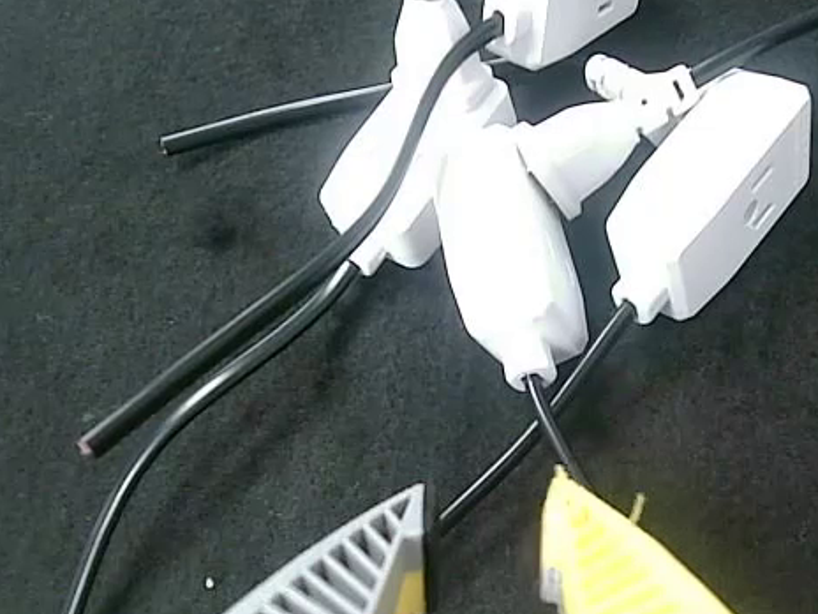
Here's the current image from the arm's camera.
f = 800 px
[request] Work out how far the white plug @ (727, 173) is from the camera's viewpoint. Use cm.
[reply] 16.1
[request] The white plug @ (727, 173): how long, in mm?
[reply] 56
